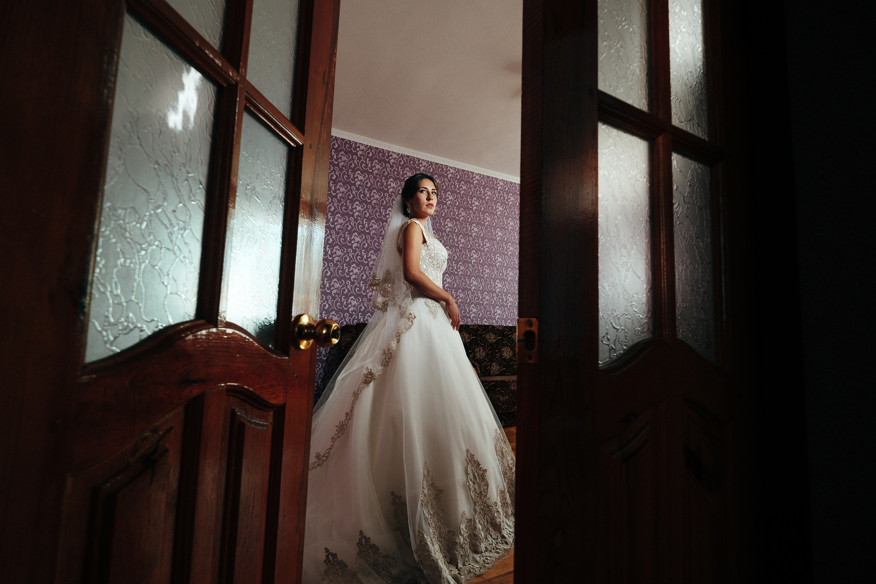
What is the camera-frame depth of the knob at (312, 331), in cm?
63.3
